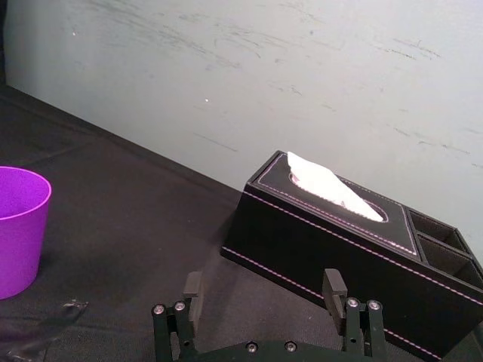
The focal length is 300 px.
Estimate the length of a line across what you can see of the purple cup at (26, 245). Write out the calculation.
Real span: about 8.9 cm
Edge pixels: (26, 170), (26, 288)
Span in pixels = 288 - 170 = 118 px
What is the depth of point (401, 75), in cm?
54.4
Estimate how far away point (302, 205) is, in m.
0.278
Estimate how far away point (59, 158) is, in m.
0.386
